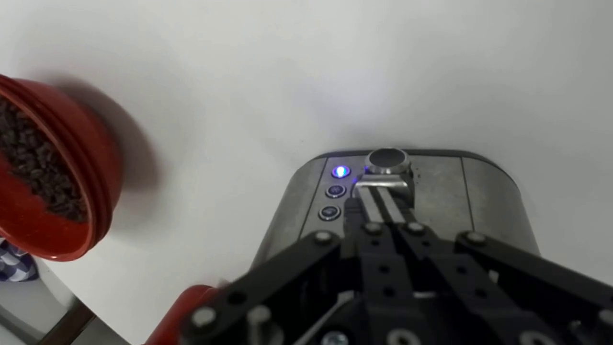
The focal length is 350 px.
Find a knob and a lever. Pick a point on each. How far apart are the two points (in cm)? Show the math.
Knob: pixel (388, 159), depth ≈ 19.2 cm
Lever: pixel (381, 180), depth ≈ 17.7 cm
Offset across the image ≈ 1.3 cm
Depth offset = 19.2 − 17.7 = 1.5 cm
Total distance = √(offset across the image² + depth offset²) = √(1.3² + 1.5²) = 2.0 cm
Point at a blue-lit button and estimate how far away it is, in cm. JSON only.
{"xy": [340, 171], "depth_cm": 22.6}
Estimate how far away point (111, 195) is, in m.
0.270
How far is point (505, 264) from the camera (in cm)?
10.9
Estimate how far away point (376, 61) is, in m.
0.214
